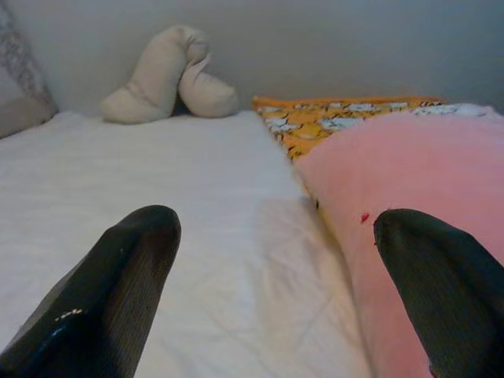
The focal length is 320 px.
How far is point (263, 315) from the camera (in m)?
0.301
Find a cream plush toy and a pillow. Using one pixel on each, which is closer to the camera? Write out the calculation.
Cream plush toy: at (174, 61), depth ≈ 105.7 cm
Pillow: at (436, 165), depth ≈ 26.0 cm
Comparison: 26.0 < 105.7
Closer: pillow
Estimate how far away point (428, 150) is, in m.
0.284
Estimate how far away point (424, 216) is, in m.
0.090
